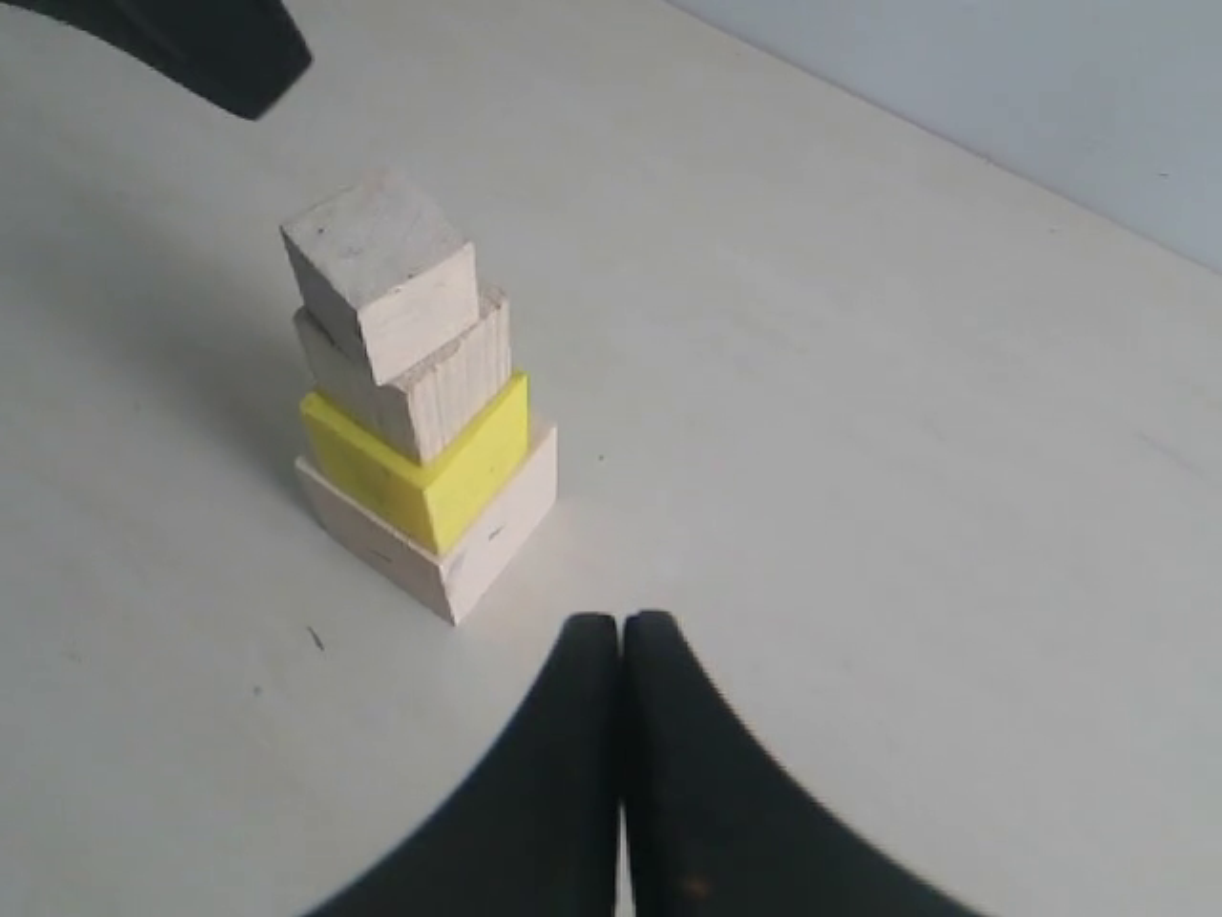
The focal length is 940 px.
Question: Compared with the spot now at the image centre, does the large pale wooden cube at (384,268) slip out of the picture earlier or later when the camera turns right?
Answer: Earlier.

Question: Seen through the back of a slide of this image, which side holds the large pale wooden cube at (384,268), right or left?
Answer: Right.

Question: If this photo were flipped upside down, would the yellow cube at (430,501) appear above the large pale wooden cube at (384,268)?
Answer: Yes.

